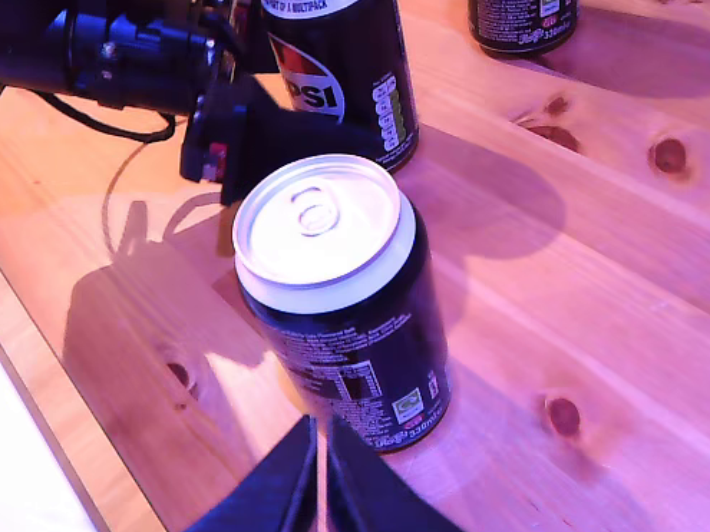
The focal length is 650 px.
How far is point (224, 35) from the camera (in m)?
0.323
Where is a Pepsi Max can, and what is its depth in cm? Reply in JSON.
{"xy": [332, 12], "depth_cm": 28.9}
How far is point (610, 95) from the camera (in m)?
0.360
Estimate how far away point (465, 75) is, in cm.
40.3
